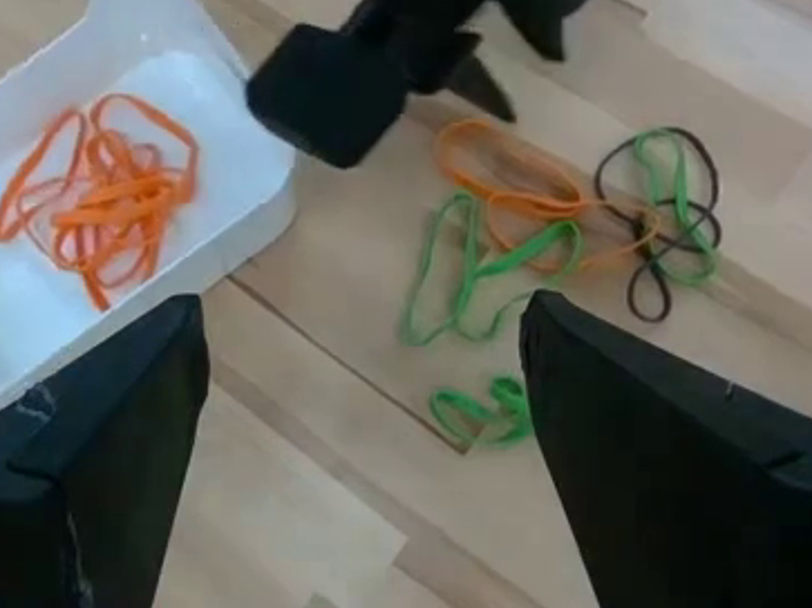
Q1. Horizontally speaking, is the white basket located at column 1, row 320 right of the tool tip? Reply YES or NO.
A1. NO

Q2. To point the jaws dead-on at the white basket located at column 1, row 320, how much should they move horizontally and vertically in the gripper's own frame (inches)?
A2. Left: 6.8 in and down: 5.2 in.

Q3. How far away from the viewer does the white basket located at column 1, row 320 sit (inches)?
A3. Approximately 15.0 in.

